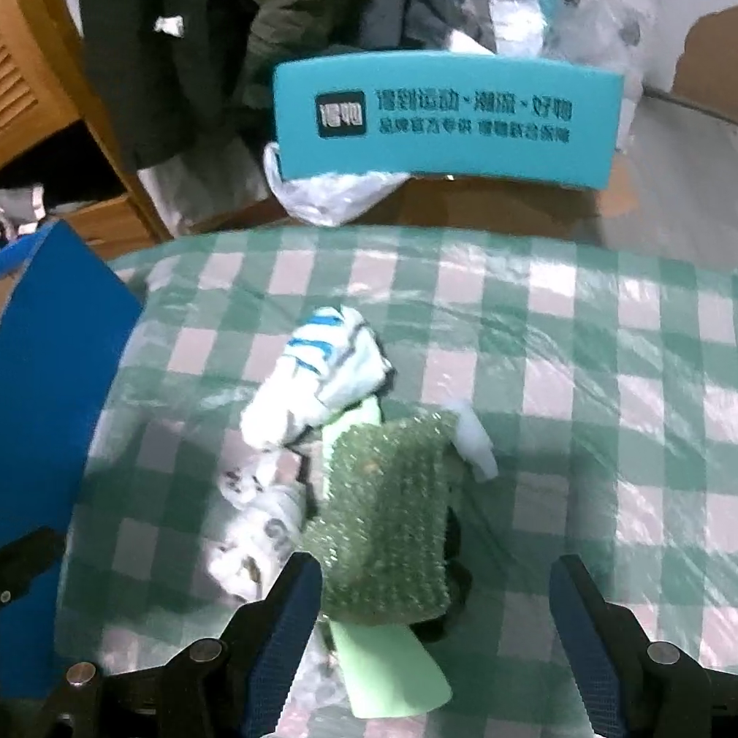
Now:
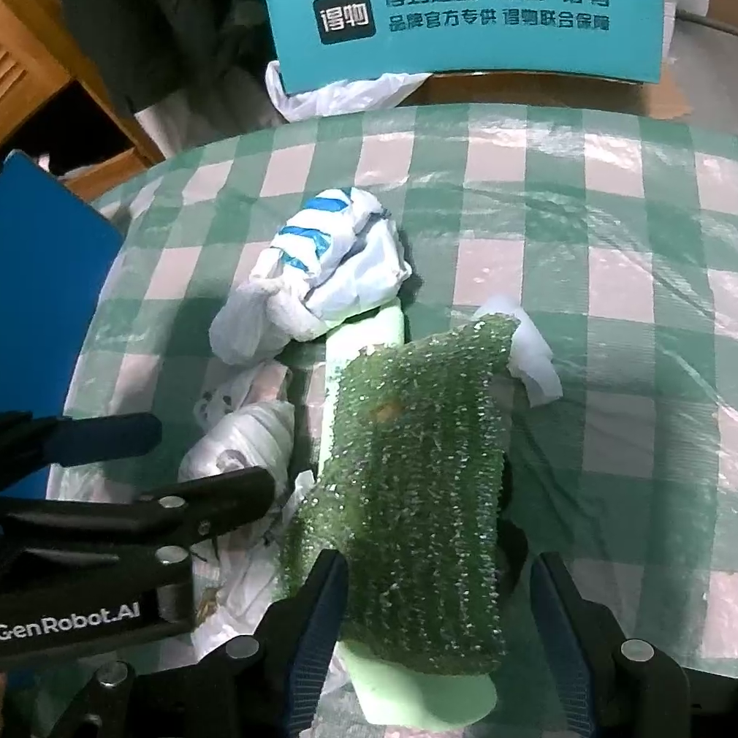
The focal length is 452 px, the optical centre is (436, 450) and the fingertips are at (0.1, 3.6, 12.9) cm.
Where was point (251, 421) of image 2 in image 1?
[285, 498]
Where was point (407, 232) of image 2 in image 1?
[386, 340]
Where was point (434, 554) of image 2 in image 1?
[400, 583]
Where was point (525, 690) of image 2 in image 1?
[473, 687]
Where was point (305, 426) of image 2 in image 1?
[311, 494]
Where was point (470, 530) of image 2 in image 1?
[428, 567]
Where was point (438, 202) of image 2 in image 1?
[412, 317]
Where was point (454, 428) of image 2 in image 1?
[415, 488]
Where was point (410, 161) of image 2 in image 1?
[392, 278]
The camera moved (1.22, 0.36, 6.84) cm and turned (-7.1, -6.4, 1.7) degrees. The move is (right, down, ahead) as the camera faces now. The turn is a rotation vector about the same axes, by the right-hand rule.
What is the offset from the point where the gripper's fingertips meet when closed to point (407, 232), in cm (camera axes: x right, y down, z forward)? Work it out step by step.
Match in image 1: (386, 340)
Lens distortion: too large to triangulate
Depth by eye ≈ 20.1 cm
Right of the camera ≈ -1.4 cm
Down from the camera ≈ -10.6 cm
From the fingertips = (right, down, depth) - fingertips = (-1.4, -10.6, 20.1) - (0.1, 3.6, 12.9) = (-1.5, -14.2, 7.2) cm
Would the fingertips close on that exact spot? no
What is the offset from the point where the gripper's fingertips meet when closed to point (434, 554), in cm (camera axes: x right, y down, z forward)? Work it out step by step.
Match in image 1: (400, 583)
Lens distortion: small
Without the rotation = (400, 583) rotated by (7.1, 6.4, -1.7) degrees = (454, 524)
Parallax in y = 524 - 554 = -30 px
Pixels from centre = 524 - 450 = 74 px
Depth = (focal length · move down - pixels from centre · move ahead) / parallax = (452 · 0.36 - 74 · 6.84) / (-30) = (162.72 - 506.16) / (-30) = -343.44 / (-30) = 11.4 cm
Right of the camera = (x - centre x) · depth / focal length = (434 - 436) · 11.4 / 452 = -0.1 cm
Down from the camera = (y - centre y) · depth / focal length = (554 - 450) · 11.4 / 452 = 2.6 cm
From the fingertips = (right, down, depth) - fingertips = (-0.1, 2.6, 11.4) - (0.1, 3.6, 12.9) = (-0.2, -1.0, -1.5) cm
Would the fingertips close on that exact spot? maybe
